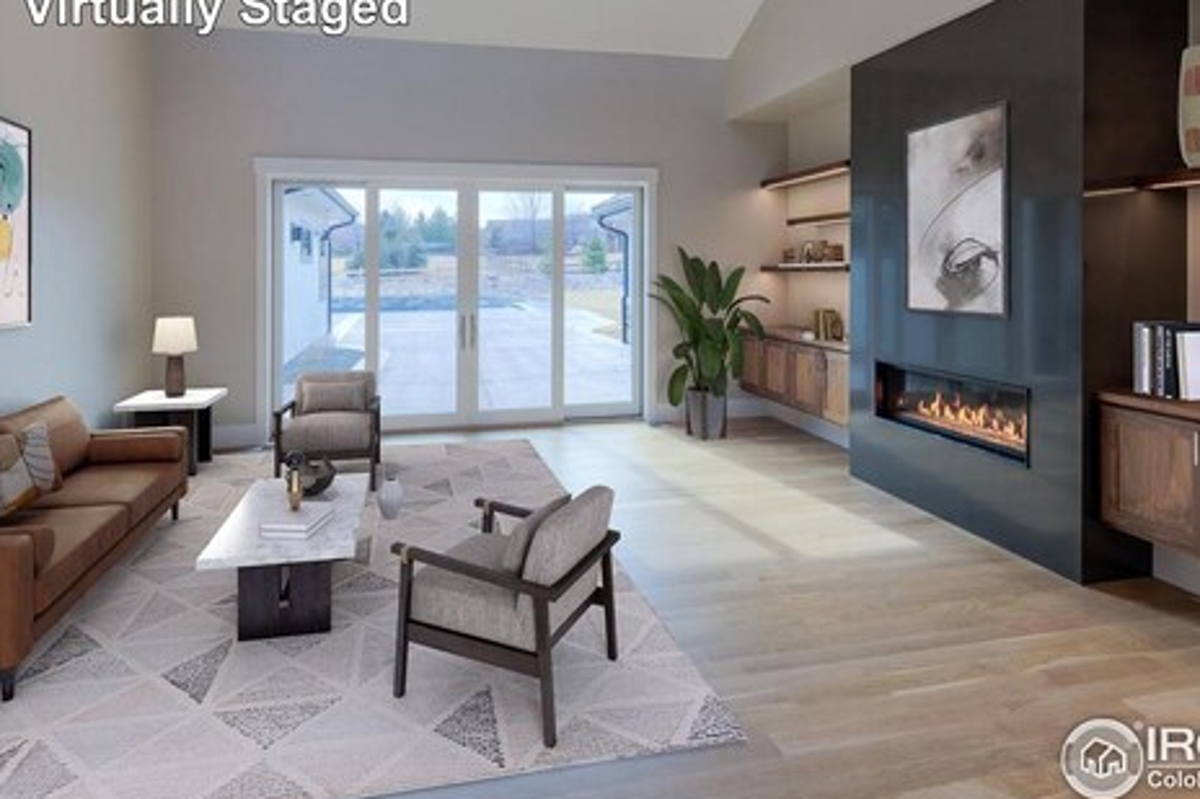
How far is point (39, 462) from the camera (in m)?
3.771
